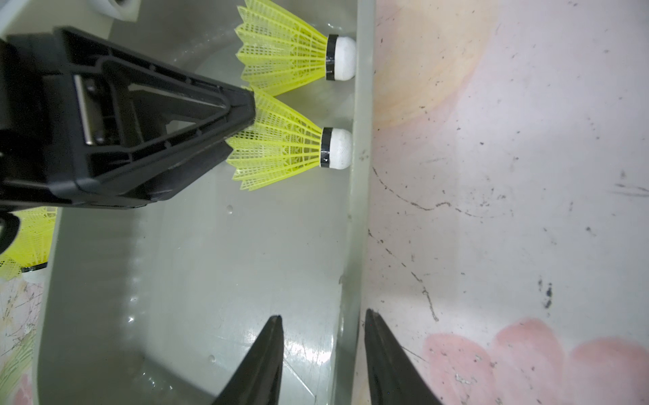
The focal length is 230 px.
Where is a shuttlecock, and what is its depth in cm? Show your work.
Position in the image: (287, 55)
Edges: (235, 31), (339, 80)
Size in the image = sqrt((339 - 235)**2 + (80 - 31)**2) = 115 px
Actual size ~ 7.3 cm
Distance from the camera = focal length * actual size / size in the image = 230 * 7.3 / 115 = 14.6 cm
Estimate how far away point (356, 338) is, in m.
0.09
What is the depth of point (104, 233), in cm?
21.3
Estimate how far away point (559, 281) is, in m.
0.12
